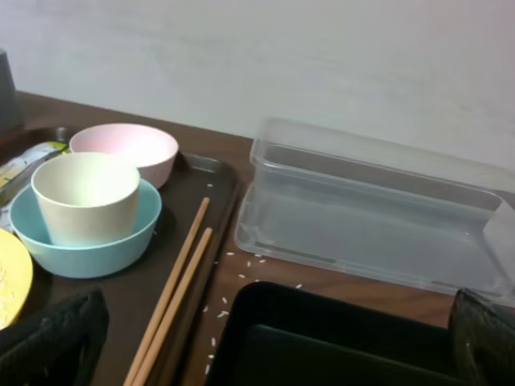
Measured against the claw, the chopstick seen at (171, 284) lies left.
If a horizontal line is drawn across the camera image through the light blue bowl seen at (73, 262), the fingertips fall below it.
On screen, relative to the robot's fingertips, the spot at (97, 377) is lower.
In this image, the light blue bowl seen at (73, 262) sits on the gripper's left.
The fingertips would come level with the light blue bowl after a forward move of 15.4 centimeters.
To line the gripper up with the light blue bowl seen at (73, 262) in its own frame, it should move 16.0 centimeters left and 9.5 centimeters down.
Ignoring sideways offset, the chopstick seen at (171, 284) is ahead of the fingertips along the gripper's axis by 16.8 centimeters.
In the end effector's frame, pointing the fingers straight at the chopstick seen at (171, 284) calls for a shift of 9.0 centimeters left and 12.7 centimeters down.
